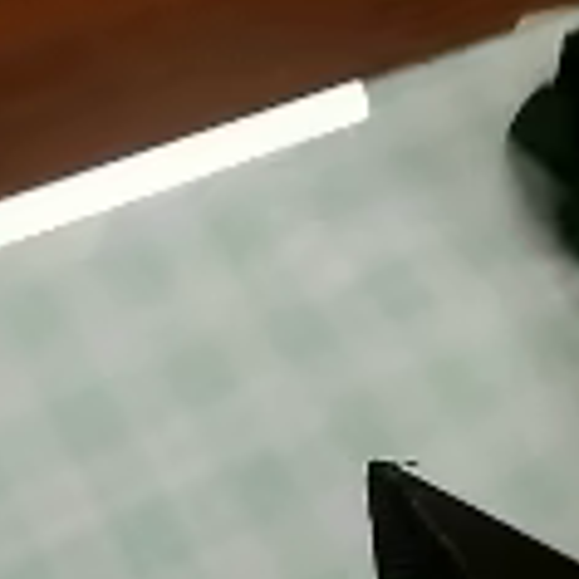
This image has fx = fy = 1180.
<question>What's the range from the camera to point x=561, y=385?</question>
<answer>790 mm.</answer>
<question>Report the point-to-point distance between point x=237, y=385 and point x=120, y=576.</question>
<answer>144 mm.</answer>
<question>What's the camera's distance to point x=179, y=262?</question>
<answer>763 mm.</answer>
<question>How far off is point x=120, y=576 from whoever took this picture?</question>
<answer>641 mm.</answer>
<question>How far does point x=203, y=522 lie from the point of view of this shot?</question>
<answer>671 mm.</answer>
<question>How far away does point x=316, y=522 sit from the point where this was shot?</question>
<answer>691 mm.</answer>
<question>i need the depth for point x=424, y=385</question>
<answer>761 mm.</answer>
